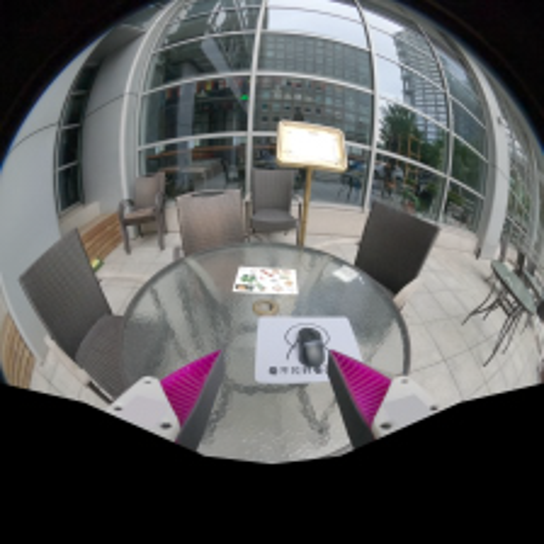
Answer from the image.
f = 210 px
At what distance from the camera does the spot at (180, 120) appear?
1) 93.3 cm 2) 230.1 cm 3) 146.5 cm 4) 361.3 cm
2) 230.1 cm

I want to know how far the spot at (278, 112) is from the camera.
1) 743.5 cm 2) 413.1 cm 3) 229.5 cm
3) 229.5 cm

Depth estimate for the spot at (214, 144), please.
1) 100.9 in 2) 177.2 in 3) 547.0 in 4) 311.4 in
1) 100.9 in

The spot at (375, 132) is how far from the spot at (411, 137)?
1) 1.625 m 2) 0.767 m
2) 0.767 m

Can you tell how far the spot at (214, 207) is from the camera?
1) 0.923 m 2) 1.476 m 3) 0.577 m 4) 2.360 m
2) 1.476 m

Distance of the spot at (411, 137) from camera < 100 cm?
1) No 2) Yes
1) No

